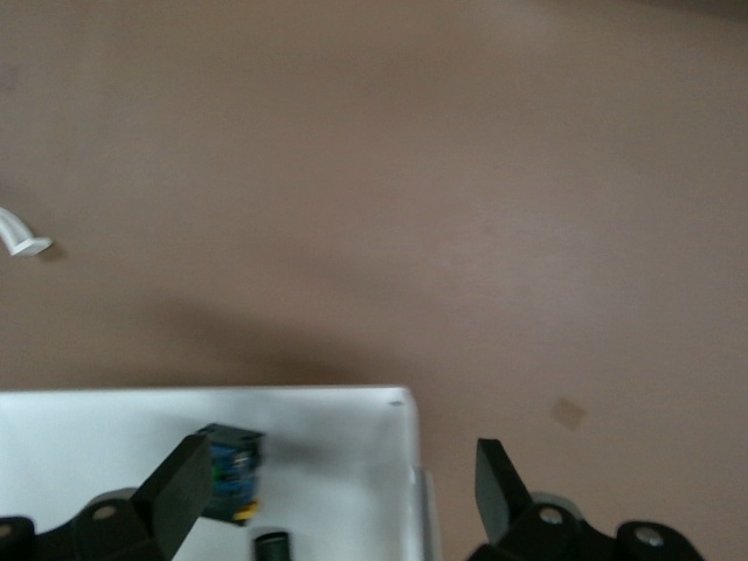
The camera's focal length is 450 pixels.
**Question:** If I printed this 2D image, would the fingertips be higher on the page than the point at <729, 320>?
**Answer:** No.

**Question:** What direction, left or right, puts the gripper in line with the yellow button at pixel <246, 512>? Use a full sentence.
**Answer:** To center on the yellow button at pixel <246, 512>, the arm must translate left.

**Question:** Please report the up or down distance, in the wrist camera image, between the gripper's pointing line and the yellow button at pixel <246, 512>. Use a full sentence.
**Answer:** The tool-frame vertical offset from the gripper line to the yellow button at pixel <246, 512> comes out to 2.7 in down.

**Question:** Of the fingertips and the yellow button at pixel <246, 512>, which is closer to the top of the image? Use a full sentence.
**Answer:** The fingertips are closer to the top edge than the yellow button at pixel <246, 512>.

